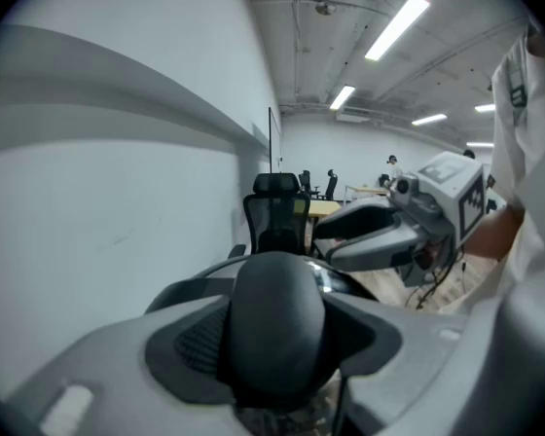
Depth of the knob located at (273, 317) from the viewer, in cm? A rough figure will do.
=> Around 8 centimeters.
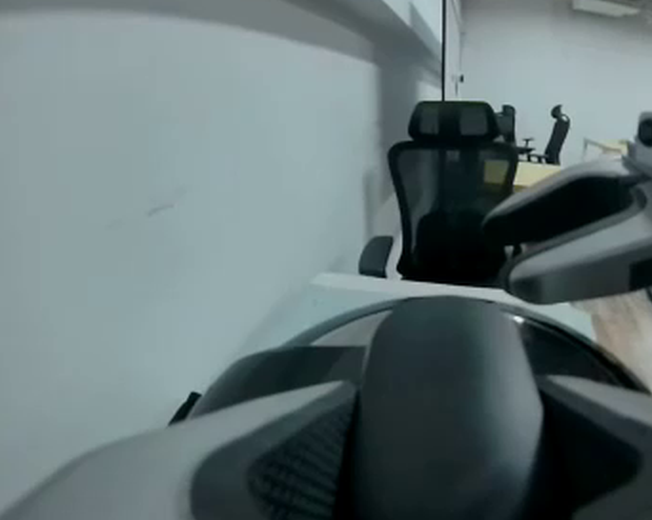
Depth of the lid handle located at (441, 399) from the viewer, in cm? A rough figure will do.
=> Around 8 centimeters.
